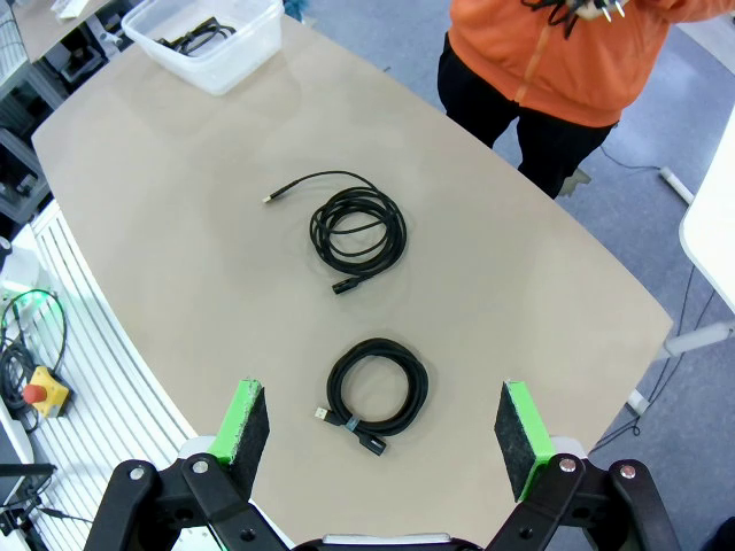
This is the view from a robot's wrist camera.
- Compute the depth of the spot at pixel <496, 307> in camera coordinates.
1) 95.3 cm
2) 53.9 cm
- 2
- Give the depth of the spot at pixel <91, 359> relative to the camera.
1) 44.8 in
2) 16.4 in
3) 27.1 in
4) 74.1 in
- 3
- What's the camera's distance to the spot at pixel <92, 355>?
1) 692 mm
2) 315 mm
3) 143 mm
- 1
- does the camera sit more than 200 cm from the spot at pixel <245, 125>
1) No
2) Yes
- 1
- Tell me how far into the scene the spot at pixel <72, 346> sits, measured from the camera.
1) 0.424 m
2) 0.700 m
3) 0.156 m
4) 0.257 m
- 2
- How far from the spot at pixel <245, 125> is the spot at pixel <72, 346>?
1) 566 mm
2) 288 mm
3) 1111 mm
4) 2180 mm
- 1
